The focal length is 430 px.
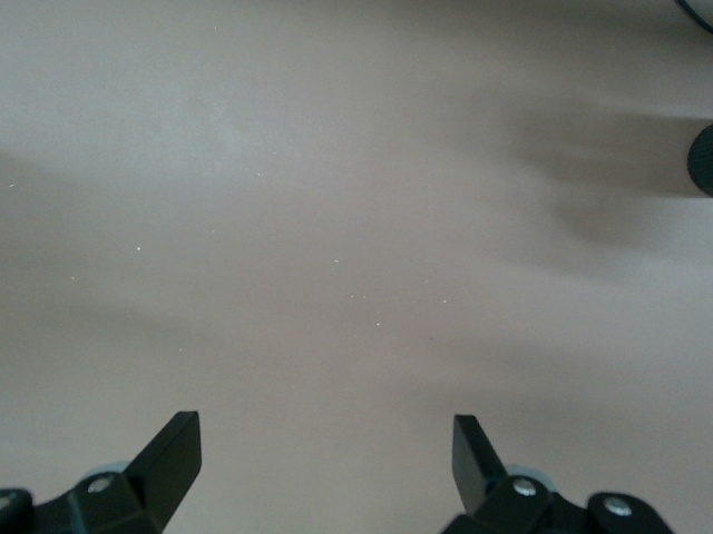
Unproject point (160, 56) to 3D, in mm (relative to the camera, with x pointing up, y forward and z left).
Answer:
(271, 544, 253)

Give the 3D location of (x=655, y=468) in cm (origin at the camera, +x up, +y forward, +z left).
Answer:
(-27.2, 57.9, -40.2)

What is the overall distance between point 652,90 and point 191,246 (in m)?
0.62

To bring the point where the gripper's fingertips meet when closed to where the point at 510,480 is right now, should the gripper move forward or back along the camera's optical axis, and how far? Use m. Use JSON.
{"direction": "back", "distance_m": 0.055}

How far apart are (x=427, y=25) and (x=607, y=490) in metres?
0.66

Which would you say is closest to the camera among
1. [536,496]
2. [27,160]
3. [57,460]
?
[536,496]

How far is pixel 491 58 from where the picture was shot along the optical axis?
0.53 metres

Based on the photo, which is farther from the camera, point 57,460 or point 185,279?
point 57,460

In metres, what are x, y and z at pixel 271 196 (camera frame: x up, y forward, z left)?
(0.094, 0.559, 0.114)

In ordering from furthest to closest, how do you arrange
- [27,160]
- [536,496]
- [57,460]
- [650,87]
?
[57,460], [27,160], [650,87], [536,496]

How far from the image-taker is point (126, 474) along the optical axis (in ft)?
0.38

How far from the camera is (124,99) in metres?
0.55

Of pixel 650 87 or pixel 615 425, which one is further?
pixel 615 425

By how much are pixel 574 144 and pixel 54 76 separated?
671mm

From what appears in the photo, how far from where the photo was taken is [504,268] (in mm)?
558

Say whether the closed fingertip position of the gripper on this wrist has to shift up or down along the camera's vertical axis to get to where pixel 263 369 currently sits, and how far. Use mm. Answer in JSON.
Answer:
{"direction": "down", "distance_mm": 78}

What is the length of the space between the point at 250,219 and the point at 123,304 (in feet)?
0.70

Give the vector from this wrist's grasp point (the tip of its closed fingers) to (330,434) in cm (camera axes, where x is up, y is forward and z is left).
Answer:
(-16.9, 43.0, 2.9)

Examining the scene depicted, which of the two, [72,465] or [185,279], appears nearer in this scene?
[185,279]

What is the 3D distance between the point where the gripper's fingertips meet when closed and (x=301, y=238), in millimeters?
417

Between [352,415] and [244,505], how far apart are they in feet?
0.68

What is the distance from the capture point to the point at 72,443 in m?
0.61

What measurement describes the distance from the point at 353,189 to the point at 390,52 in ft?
0.57

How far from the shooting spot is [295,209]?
0.56 m

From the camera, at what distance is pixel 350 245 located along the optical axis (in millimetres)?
562

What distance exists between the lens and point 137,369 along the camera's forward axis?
59.3 cm

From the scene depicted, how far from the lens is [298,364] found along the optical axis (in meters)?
0.58
